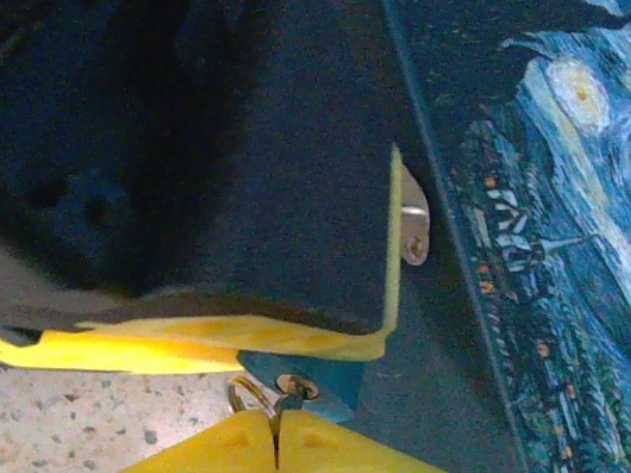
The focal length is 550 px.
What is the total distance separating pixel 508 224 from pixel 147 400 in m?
0.099

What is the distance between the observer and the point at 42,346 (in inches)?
2.68

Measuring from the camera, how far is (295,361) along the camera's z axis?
0.093 metres

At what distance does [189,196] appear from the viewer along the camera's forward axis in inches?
2.01

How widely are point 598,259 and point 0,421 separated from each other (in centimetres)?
14.5

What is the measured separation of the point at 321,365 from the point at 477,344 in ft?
0.107

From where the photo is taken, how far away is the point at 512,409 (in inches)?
4.15

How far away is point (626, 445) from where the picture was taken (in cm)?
11.7

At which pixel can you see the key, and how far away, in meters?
(290, 389), 0.098 meters

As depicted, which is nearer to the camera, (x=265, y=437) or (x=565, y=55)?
(x=265, y=437)

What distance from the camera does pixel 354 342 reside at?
0.082 metres

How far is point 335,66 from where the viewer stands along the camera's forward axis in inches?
3.04

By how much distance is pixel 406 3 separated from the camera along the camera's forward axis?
0.126m

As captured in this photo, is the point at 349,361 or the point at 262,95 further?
the point at 349,361

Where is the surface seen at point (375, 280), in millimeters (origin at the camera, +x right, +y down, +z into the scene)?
(8, 6, 73)

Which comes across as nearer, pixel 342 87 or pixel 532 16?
pixel 342 87

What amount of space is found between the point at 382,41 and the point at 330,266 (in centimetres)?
7.7

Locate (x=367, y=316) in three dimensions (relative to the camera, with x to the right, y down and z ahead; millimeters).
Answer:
(6, 10, 68)
